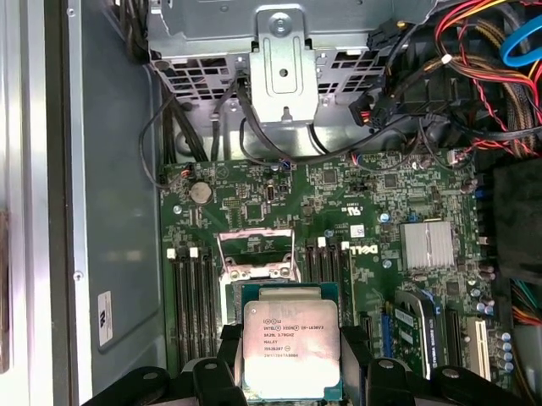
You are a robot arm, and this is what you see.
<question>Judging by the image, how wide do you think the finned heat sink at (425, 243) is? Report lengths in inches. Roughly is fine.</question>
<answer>Approx. 2 in</answer>
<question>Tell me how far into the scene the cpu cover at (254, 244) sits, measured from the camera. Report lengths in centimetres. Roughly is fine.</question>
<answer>Approx. 32 cm</answer>
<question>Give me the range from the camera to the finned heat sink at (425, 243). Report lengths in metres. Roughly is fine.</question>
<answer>Approx. 0.31 m</answer>
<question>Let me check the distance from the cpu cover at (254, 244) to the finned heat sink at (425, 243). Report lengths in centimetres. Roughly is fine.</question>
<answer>Approx. 16 cm</answer>
